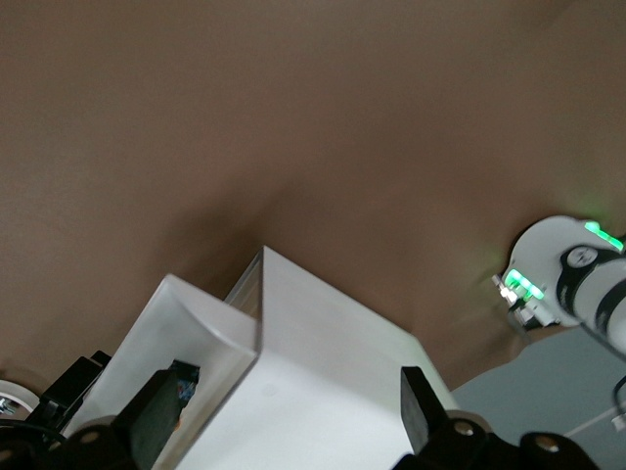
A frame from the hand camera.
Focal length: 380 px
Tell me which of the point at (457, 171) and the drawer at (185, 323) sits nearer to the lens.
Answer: The drawer at (185, 323) sits closer.
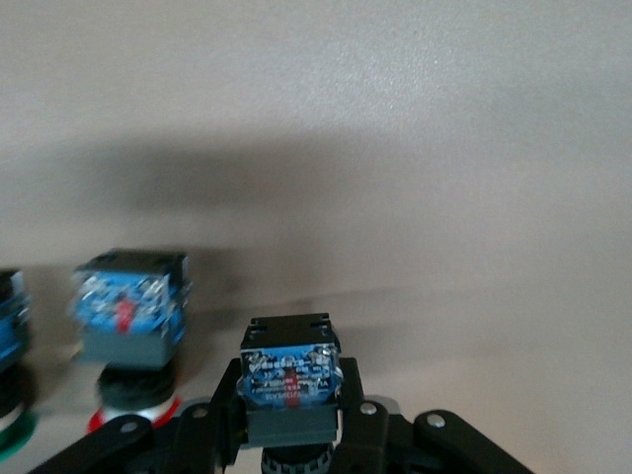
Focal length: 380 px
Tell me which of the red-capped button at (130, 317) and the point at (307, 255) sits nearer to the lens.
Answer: The red-capped button at (130, 317) sits closer.
